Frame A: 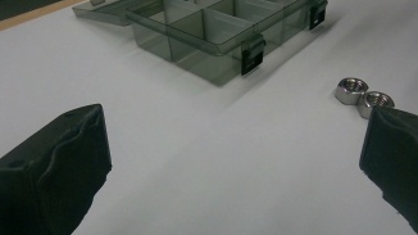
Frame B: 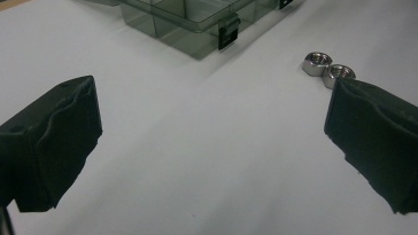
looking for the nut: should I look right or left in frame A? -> Right.
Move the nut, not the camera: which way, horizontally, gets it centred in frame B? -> Left.
